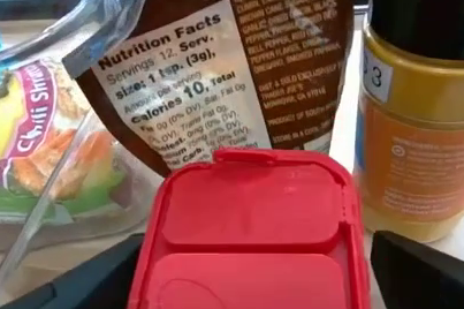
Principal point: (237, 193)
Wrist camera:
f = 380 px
Could you estimate how far the brown packet is from the gripper's fingertips in each direction? Please give signed x, y, z in metres, where the axes are x forward, y left, z up.

(-0.008, 0.006, 0.048)

